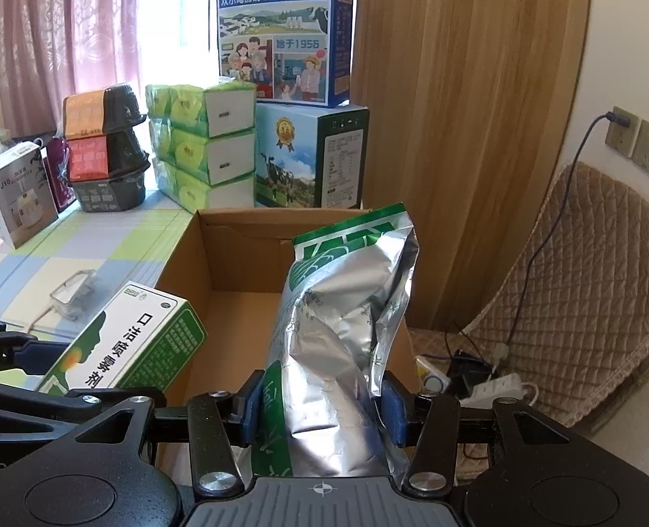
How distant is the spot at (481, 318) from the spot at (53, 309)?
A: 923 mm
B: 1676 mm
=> A
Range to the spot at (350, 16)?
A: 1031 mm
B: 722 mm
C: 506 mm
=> C
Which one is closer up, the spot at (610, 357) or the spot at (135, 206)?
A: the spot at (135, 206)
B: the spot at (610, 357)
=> B
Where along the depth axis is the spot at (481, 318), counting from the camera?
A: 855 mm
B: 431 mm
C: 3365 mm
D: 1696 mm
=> A
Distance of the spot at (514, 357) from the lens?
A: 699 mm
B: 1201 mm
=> A
